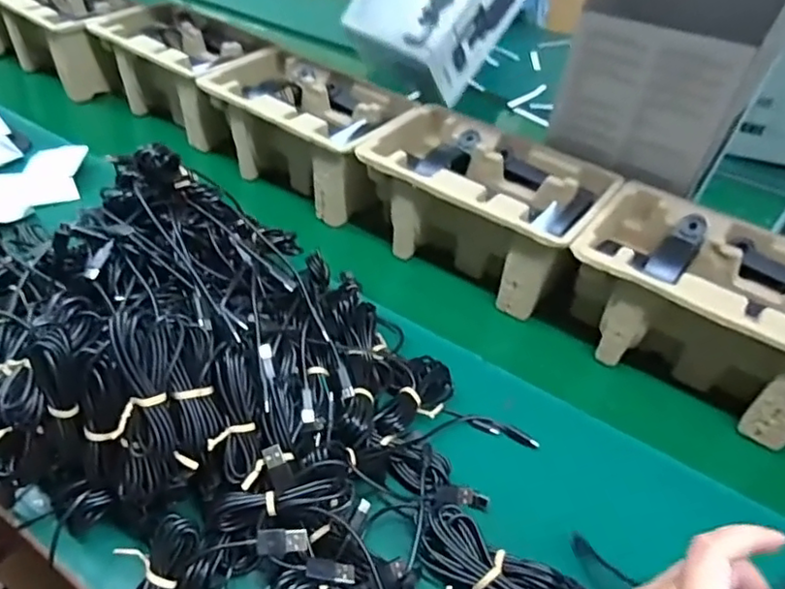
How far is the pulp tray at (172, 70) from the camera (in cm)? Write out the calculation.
Endpoints: (89, 24), (221, 145)
Actual size ≈ 23.8 cm
Size in pixels = √((221 - 89)² + (145 - 24)²) = 179 px
Focal length ≈ 620 px
Distance = focal length × actual size / size in pixels = 620 × 23.8 / 179 = 82.4 cm
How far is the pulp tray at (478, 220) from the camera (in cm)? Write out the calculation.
Endpoints: (357, 148), (569, 257)
Actual size ≈ 24.3 cm
Size in pixels = √((569 - 357)² + (257 - 148)²) = 238 px
Distance = focal length × actual size / size in pixels = 620 × 24.3 / 238 = 63.3 cm
